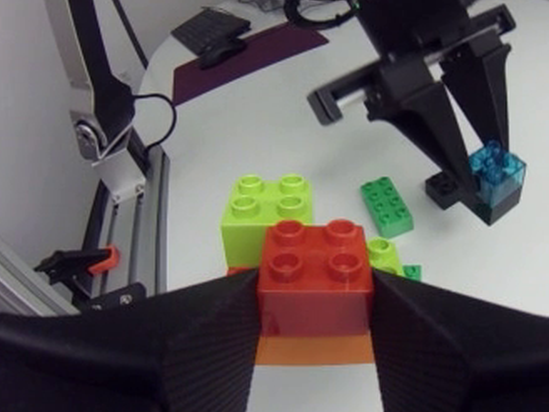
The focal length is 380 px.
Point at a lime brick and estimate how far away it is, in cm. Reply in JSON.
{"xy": [262, 202], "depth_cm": 13.8}
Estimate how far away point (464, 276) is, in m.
0.30
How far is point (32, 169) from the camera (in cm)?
132.1
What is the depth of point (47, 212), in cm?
135.0
